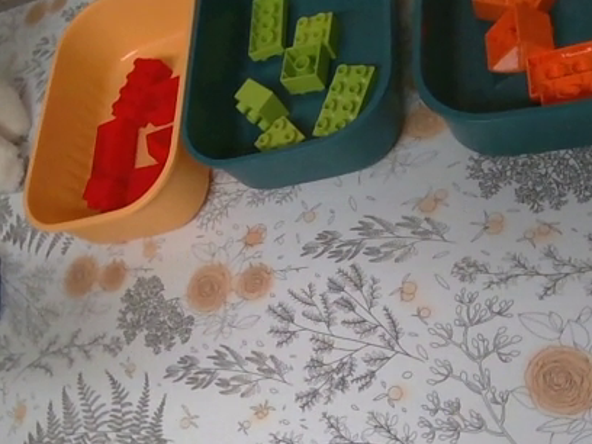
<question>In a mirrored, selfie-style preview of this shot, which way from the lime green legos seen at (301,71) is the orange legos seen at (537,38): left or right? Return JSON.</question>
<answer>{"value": "left"}</answer>
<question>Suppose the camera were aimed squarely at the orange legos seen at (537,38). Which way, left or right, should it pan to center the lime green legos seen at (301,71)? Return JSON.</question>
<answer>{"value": "left"}</answer>
